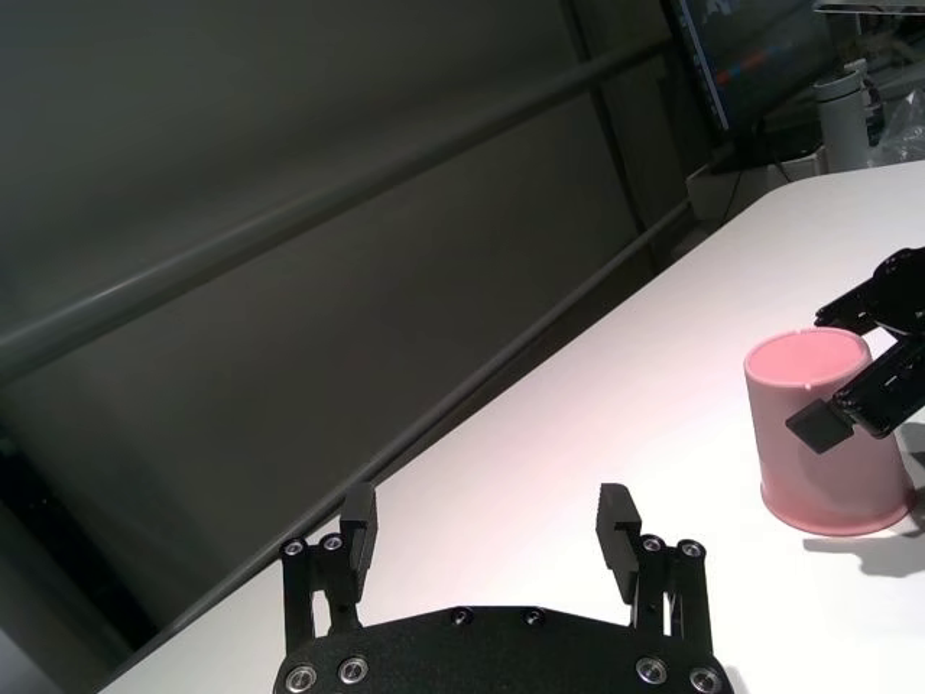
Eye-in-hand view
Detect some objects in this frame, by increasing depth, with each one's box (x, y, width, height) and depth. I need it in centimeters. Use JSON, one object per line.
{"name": "pink cup", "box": [744, 328, 169, 207], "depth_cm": 25.6}
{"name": "black computer monitor", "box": [662, 0, 175, 139], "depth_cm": 102.8}

